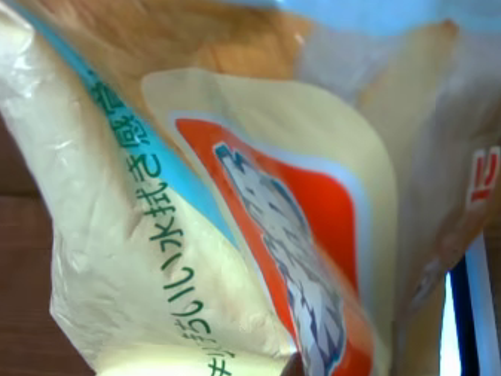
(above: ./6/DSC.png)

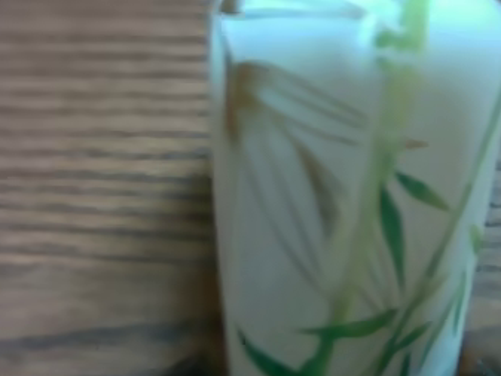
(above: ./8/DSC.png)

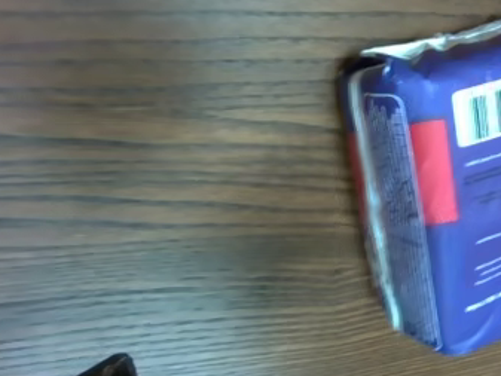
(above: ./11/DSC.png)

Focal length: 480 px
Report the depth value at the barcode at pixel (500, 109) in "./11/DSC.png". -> About 0.154 m
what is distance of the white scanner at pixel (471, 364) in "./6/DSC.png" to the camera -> About 0.173 m
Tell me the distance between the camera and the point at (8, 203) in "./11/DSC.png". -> About 0.191 m
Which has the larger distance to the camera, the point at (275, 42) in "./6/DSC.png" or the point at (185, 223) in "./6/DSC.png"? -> The point at (185, 223) in "./6/DSC.png"
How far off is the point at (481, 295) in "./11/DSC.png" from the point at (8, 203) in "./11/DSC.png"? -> About 0.179 m
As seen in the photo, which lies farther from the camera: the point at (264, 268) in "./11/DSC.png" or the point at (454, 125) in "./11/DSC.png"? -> The point at (264, 268) in "./11/DSC.png"
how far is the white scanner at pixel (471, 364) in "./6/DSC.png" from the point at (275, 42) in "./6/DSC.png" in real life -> About 0.170 m
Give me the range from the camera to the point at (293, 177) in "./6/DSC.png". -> About 0.055 m
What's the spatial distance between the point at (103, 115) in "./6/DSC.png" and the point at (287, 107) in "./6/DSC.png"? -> About 0.067 m
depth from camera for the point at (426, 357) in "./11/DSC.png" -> About 0.253 m
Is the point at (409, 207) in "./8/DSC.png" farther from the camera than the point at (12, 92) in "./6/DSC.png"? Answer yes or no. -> No
